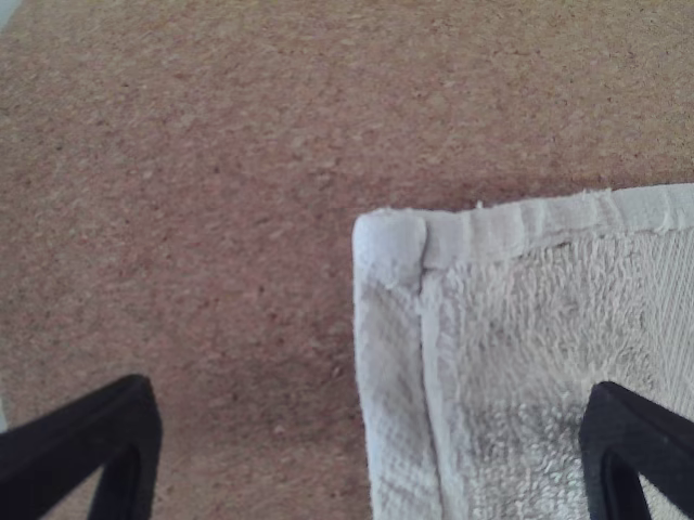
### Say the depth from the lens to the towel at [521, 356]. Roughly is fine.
Maybe 12 cm.

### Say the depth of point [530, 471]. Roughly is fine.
Maybe 11 cm.

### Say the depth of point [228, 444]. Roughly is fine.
Maybe 11 cm.

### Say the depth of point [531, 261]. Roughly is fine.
Maybe 12 cm.

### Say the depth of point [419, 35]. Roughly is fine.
Maybe 12 cm.

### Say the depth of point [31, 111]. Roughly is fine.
Maybe 11 cm.

